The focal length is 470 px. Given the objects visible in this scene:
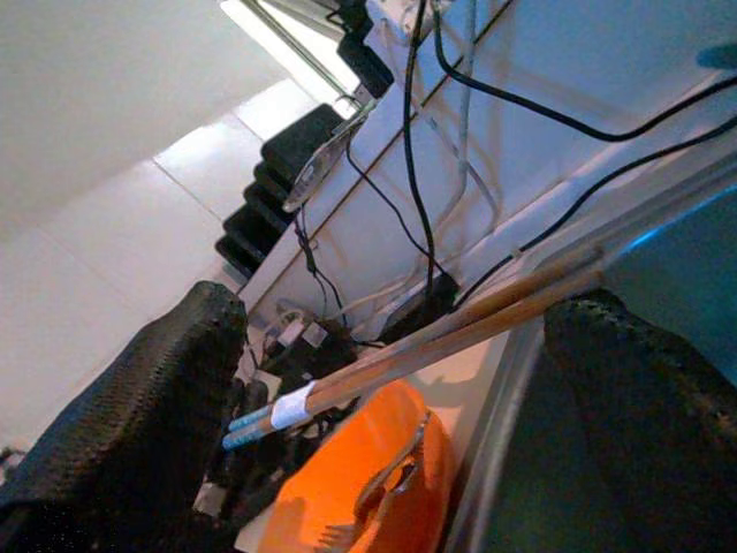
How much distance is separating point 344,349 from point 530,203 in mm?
414

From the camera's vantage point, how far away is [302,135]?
2.380ft

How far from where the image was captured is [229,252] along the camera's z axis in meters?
0.874

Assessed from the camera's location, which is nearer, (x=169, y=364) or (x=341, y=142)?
(x=169, y=364)

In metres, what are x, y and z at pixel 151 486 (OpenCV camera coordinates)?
(-0.029, 0.028, 0.061)

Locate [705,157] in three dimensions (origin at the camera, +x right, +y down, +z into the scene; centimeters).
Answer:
(26.6, -9.2, 35.7)

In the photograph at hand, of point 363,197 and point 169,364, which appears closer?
point 169,364

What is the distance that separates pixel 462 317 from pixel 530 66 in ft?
1.122

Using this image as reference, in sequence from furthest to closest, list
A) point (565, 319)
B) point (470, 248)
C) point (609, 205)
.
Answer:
point (470, 248) → point (609, 205) → point (565, 319)

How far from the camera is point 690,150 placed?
0.380m

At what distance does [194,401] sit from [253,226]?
0.776 m

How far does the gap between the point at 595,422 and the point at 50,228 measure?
102.5cm

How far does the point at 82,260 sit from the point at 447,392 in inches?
30.24

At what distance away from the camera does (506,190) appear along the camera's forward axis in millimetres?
500

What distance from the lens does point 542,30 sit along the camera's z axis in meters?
0.372

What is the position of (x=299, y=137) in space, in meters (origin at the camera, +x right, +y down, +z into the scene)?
(-0.104, -0.214, 0.721)

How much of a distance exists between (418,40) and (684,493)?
1.459 ft

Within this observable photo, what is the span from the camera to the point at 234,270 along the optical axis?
964 mm

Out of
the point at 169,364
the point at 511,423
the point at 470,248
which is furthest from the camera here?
the point at 470,248

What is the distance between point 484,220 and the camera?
0.540 meters

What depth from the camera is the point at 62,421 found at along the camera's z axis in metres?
0.060

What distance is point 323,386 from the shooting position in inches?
6.96

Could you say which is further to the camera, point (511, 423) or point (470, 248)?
point (470, 248)
